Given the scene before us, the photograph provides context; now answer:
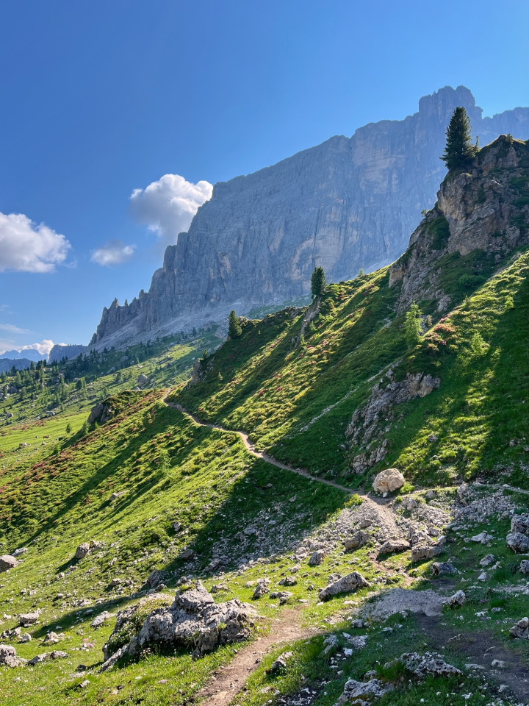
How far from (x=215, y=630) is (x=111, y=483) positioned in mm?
60751

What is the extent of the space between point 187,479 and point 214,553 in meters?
20.3

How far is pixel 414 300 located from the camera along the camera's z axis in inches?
2667

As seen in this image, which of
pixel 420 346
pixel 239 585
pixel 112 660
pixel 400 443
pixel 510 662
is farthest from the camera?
pixel 420 346

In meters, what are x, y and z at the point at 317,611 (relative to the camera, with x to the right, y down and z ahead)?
(2.63, 12.93, 18.25)

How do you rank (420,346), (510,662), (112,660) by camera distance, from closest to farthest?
(510,662)
(112,660)
(420,346)

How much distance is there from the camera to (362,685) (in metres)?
11.0

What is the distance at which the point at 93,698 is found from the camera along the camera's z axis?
15.9 metres

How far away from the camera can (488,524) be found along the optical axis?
2192 centimetres

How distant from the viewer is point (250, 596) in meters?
23.0

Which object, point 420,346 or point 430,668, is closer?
point 430,668

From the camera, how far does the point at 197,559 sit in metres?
33.2

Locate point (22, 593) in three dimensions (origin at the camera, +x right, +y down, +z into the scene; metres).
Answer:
(-25.70, 25.46, 38.69)

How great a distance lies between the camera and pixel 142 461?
72812 mm

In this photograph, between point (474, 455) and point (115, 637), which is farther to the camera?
point (474, 455)

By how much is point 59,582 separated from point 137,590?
43.9 ft

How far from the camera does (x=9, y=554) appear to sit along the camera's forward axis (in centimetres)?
5941

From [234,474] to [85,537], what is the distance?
2411 cm

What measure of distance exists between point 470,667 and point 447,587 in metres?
7.80

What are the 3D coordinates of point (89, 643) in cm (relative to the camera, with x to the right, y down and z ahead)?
(-1140, 1886, 2372)

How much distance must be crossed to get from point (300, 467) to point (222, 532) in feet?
37.0

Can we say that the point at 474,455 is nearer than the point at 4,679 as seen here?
No

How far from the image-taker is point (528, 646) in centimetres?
1074
